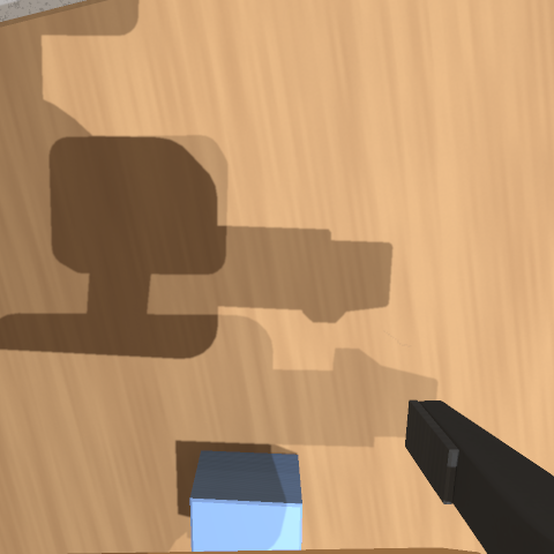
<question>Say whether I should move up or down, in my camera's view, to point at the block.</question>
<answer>Down from the camera's view.</answer>
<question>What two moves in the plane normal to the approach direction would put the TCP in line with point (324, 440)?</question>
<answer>50 mm right and 37 mm down to line up with point (324, 440).</answer>
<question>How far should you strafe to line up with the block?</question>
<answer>Estimate: 23 mm right.</answer>
